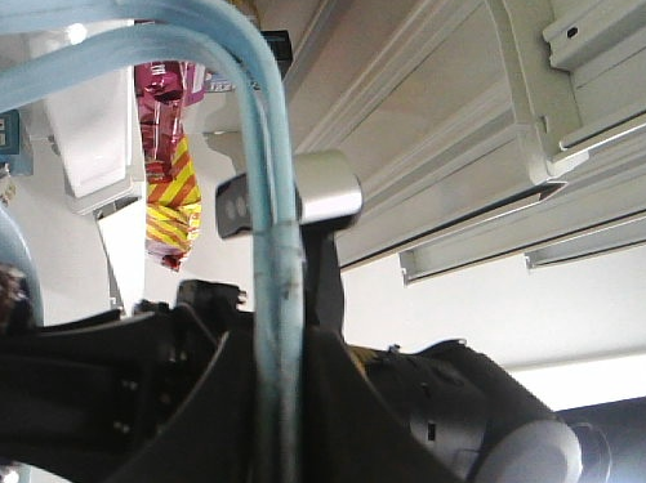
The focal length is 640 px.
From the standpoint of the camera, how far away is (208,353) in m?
0.22

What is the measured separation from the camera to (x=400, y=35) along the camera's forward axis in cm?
60.9

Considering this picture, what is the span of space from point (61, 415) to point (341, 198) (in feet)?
0.43

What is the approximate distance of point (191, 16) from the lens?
5.23 inches

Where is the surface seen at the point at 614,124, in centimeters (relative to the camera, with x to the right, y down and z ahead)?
(18.0, -7.3, 40.5)

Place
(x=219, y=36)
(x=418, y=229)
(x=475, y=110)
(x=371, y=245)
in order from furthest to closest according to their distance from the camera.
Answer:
(x=371, y=245), (x=418, y=229), (x=475, y=110), (x=219, y=36)

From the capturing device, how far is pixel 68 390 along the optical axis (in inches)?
7.89

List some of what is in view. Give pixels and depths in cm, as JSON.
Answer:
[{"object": "handle", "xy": [275, 186], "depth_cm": 11.5}]

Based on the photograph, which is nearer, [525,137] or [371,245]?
[525,137]

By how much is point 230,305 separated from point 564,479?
0.19 meters

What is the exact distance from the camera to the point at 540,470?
310mm

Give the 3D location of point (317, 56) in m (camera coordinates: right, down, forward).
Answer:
(-0.007, -0.273, 0.925)

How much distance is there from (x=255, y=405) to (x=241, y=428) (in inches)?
0.54

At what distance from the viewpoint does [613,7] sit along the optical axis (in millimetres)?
381

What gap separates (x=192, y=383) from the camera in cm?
22.0

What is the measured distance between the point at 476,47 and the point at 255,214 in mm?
451

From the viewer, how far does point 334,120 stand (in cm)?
84.1

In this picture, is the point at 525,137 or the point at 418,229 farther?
the point at 418,229
